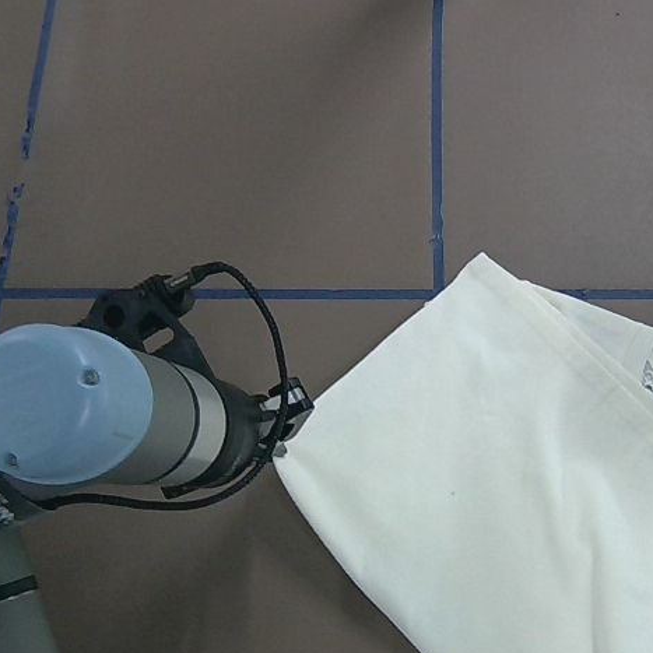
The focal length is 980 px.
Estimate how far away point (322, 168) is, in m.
0.942
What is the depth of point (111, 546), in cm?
81.8
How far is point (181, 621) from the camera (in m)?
0.792
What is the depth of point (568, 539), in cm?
81.3
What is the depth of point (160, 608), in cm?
79.5
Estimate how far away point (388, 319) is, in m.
0.890
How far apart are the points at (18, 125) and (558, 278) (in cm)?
54.9
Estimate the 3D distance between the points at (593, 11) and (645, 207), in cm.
24.1
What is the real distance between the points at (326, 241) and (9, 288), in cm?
29.2
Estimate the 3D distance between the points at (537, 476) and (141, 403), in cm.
41.6
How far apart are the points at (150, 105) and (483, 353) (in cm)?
42.9
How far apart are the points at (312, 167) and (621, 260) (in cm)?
30.9
